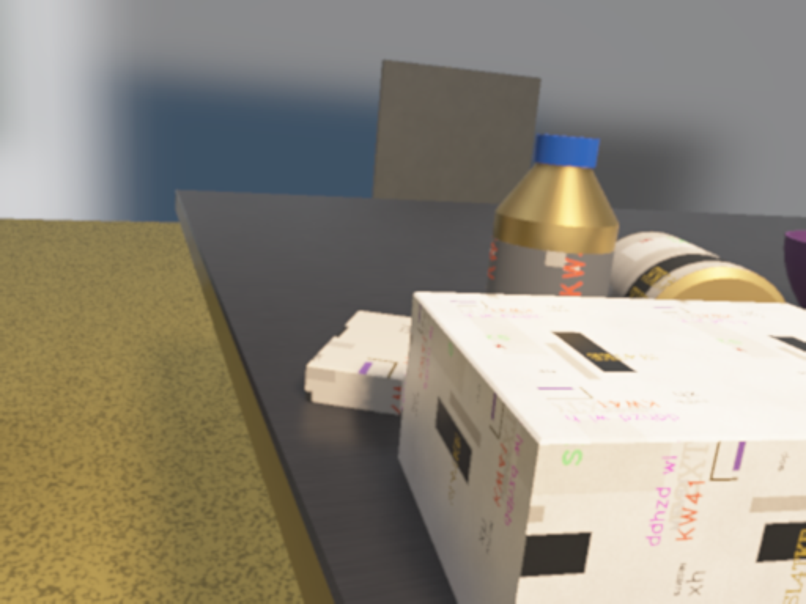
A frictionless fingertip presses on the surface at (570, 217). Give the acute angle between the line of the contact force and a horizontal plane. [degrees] 33°.
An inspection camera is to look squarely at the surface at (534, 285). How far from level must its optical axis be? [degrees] 0°.
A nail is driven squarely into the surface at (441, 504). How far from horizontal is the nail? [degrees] 0°.
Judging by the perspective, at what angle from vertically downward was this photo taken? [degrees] 75°.
